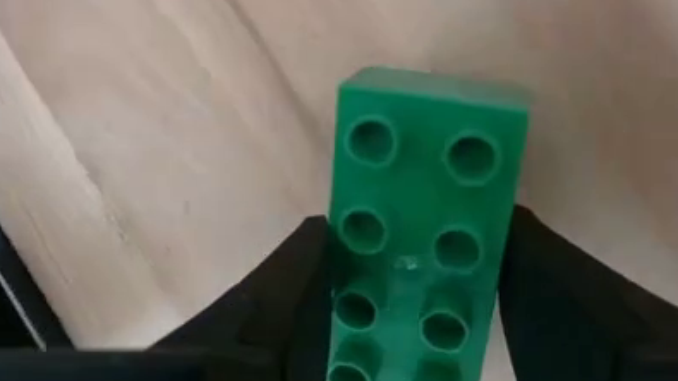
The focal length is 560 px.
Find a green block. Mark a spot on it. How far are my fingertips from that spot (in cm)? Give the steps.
Where the fingertips would meet: at (404, 236), depth ≈ 10.9 cm
Green block: at (429, 129), depth ≈ 8.8 cm
Ahead = object depth - fingertip depth = 8.8 - 10.9 = -2.1 cm
Right of the fingertips ≈ 0.2 cm
Down from the fingertips ≈ -2.0 cm
Straight-line distance = sqrt(ahead^2 + right^2 + down^2) = sqrt((-2.1)^2 + 0.2^2 + (-2.0)^2) = 2.9 cm
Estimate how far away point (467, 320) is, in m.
0.095
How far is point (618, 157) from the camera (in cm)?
10.8
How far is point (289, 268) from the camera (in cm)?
8.0
